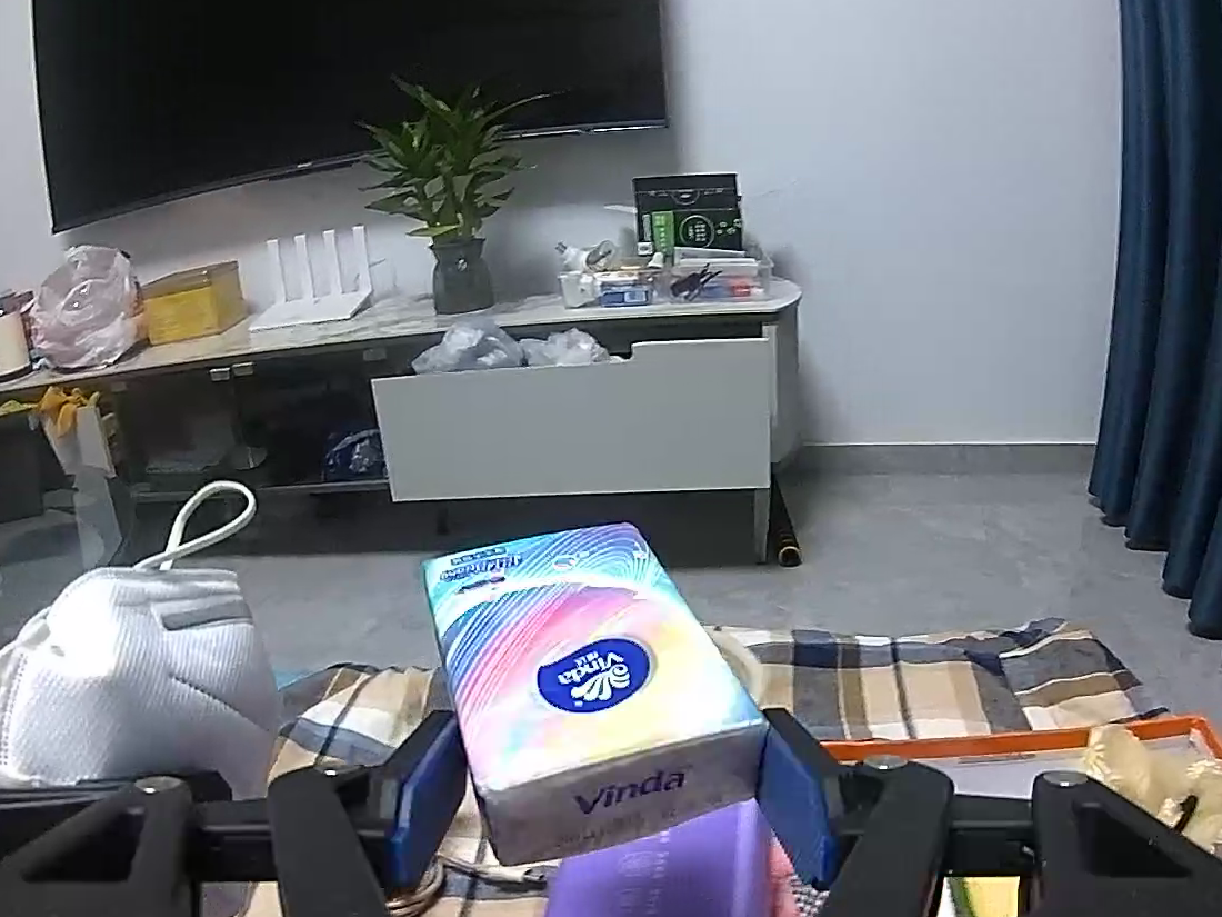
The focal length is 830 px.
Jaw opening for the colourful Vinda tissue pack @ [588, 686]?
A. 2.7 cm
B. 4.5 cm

B. 4.5 cm

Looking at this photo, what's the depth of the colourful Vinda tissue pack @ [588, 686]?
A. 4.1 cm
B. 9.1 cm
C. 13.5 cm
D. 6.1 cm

C. 13.5 cm

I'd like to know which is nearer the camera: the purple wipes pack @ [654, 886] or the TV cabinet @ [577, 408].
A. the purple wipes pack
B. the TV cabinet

A. the purple wipes pack

